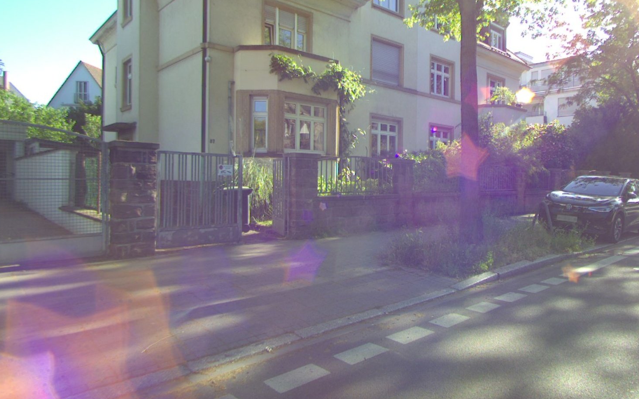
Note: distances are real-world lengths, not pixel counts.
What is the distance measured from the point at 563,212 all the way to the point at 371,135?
341 inches

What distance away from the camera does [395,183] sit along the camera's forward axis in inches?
448

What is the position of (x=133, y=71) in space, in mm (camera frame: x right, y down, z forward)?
(-6925, -4629, 16618)

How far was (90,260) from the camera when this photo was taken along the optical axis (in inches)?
275

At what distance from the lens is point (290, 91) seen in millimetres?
13608

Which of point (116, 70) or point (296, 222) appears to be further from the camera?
point (116, 70)

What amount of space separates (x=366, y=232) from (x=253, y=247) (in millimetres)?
3039

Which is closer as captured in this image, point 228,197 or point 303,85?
point 228,197

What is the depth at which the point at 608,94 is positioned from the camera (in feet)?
107

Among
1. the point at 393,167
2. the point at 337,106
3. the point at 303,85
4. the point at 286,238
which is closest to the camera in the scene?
the point at 286,238

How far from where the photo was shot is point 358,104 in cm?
1716

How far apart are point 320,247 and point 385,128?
1178 cm

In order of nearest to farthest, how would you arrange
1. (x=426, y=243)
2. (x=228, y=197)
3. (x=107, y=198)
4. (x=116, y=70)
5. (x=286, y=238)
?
1. (x=107, y=198)
2. (x=426, y=243)
3. (x=228, y=197)
4. (x=286, y=238)
5. (x=116, y=70)

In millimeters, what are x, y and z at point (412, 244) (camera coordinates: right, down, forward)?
(1621, 748, 7411)

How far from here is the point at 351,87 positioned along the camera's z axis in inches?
592

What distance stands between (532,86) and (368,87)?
97.1 feet

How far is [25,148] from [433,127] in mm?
17869

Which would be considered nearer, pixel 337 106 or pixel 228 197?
pixel 228 197

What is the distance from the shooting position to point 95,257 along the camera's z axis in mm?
7182

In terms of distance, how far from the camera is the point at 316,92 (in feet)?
46.6

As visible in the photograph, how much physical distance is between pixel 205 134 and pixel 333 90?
4.45 m

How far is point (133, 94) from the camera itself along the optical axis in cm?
1666

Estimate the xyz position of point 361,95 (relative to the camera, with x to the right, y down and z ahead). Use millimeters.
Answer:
(1705, -4042, 17215)
